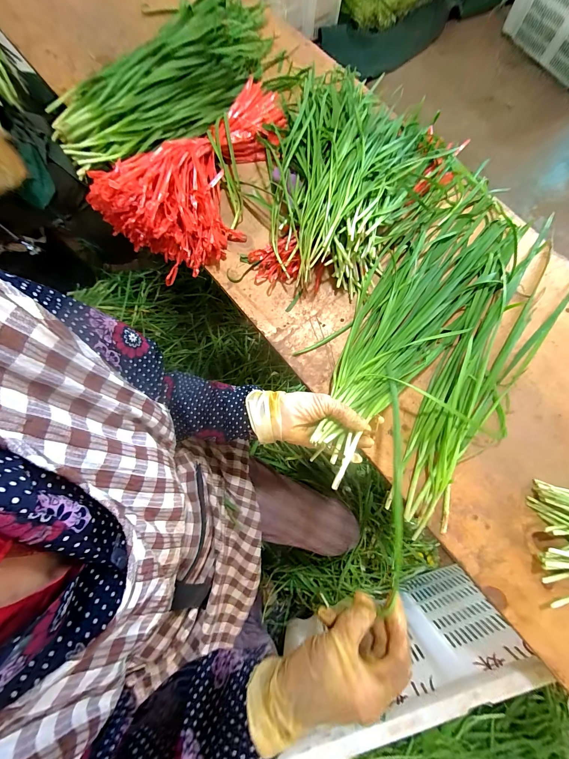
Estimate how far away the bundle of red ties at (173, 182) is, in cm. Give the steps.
Edges: (91, 207), (279, 99)
True span ≈ 33.7 cm
Span in the image = sqrt((279 - 91)^2 + (207 - 99)^2) = 217 px
Focal length ≈ 270 px
Depth = focal length * true span / span in the image = 270 * 33.7 / 217 = 41.9 cm
